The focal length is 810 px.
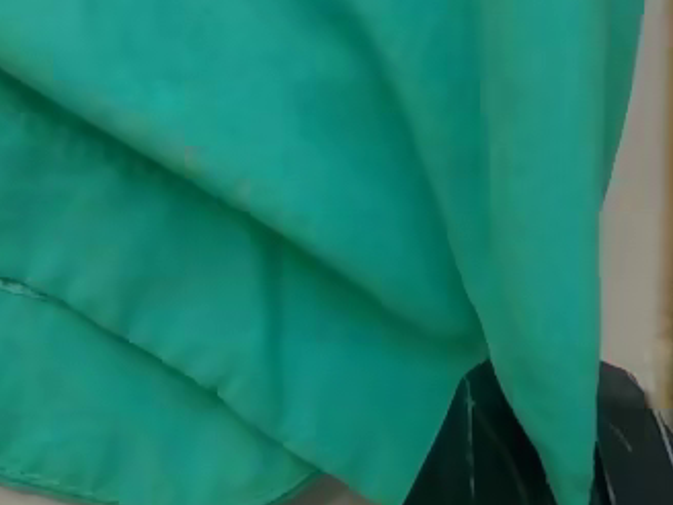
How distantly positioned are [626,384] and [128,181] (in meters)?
0.078

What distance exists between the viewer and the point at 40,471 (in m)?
0.116

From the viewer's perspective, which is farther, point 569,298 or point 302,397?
point 302,397

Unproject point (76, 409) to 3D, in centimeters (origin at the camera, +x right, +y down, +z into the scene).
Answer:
(-3.6, 2.2, 11.7)

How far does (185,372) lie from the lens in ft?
0.378

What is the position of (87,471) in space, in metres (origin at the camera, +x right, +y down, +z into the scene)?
(-0.034, 0.030, 0.115)

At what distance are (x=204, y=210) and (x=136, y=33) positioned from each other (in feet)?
0.087

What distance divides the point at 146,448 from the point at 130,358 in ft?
0.043

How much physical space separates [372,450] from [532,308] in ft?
0.164

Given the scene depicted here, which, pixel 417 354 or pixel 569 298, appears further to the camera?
pixel 417 354

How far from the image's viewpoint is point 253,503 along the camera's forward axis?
0.372 ft

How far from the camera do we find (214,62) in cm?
11.7

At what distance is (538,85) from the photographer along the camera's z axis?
0.068 meters

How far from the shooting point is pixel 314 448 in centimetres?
11.2

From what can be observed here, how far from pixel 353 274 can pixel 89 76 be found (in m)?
0.046

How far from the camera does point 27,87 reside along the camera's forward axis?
0.405 feet

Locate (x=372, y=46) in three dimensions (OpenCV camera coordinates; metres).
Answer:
(0.005, -0.026, 0.107)

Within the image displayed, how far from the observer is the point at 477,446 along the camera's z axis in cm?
6.6

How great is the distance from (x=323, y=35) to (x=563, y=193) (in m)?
0.054

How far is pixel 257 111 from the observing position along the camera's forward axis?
0.370ft
